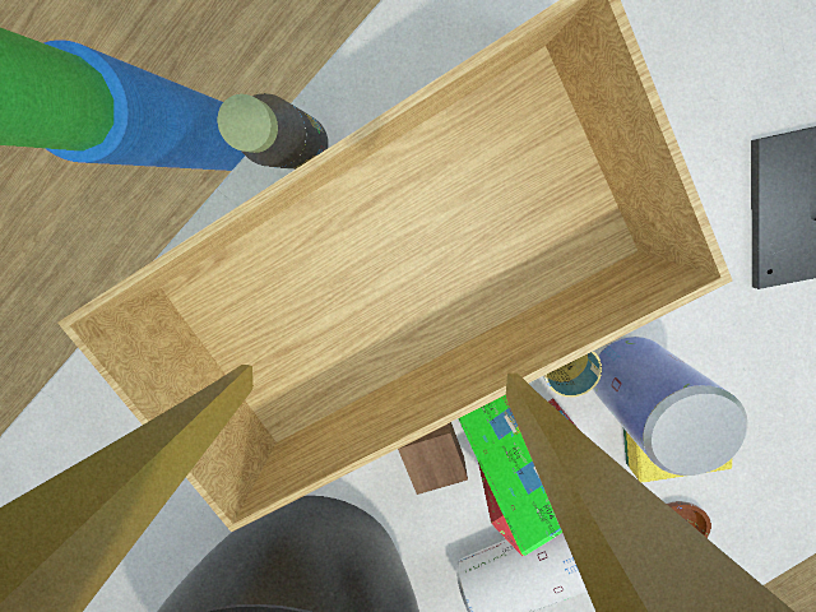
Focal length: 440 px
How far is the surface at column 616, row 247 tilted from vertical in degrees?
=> Approx. 90 deg.
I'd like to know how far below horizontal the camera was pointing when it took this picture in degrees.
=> Approx. 74 deg.
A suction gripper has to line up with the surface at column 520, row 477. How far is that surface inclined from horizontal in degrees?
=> Approx. 62 deg.
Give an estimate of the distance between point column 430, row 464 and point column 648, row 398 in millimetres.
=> Approx. 196 mm.
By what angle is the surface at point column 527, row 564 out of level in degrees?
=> Approx. 57 deg.
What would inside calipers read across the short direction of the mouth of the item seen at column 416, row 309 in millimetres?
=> Approx. 186 mm.
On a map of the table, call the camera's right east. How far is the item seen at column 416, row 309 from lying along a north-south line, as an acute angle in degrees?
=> Approx. 55 deg.
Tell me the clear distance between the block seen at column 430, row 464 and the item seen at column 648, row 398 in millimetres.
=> Approx. 140 mm.
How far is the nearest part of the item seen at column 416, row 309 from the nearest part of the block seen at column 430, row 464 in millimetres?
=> Approx. 44 mm.
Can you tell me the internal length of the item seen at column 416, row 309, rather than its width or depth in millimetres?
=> Approx. 387 mm.
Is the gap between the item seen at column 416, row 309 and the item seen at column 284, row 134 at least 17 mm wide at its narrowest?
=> Nope.
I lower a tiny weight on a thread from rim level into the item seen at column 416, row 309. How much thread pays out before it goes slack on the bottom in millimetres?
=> Approx. 110 mm.
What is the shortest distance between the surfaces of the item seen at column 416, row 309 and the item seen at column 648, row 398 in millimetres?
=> Approx. 63 mm.
